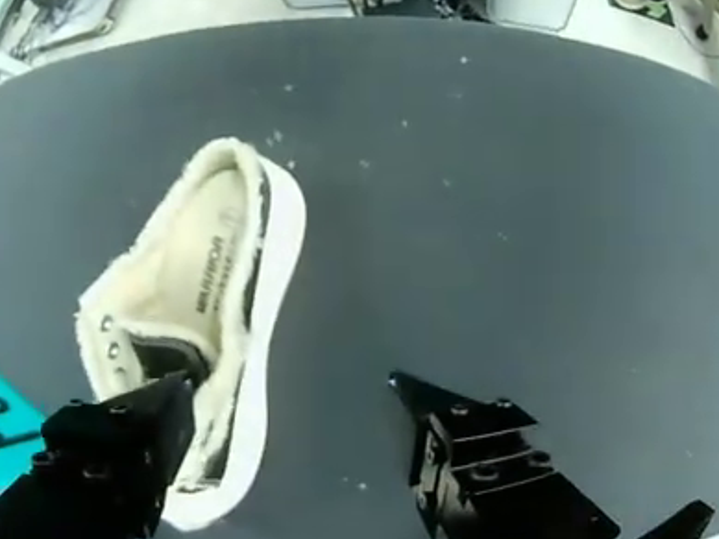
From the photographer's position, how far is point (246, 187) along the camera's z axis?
8.10 inches

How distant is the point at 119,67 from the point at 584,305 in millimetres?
440

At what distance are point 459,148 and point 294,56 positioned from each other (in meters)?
0.14

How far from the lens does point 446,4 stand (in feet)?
2.80

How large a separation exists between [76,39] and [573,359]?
2094 millimetres

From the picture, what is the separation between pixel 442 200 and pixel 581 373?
5.56 inches

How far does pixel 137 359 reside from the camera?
7.17 inches

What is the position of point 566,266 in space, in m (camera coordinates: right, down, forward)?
(0.128, 0.000, 0.216)

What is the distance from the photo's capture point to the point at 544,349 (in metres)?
0.22

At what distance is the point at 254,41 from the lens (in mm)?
262

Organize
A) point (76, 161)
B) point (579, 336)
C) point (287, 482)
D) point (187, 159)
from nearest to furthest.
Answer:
point (579, 336) → point (287, 482) → point (187, 159) → point (76, 161)

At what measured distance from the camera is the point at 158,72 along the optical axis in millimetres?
280

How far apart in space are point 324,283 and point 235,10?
4.301 ft

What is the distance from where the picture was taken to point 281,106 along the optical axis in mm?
255

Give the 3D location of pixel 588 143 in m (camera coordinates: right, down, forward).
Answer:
(0.154, -0.077, 0.214)

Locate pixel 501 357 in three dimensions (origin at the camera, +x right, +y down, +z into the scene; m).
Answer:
(0.087, 0.053, 0.222)

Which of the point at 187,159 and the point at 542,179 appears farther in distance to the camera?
the point at 187,159

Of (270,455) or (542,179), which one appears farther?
(270,455)

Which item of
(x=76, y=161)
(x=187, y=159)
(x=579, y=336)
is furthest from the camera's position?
(x=76, y=161)

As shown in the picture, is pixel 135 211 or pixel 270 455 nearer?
pixel 270 455

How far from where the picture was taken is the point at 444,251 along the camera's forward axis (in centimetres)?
23.1

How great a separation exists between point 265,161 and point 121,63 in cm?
23.2

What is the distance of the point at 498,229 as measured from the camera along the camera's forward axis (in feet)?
0.74
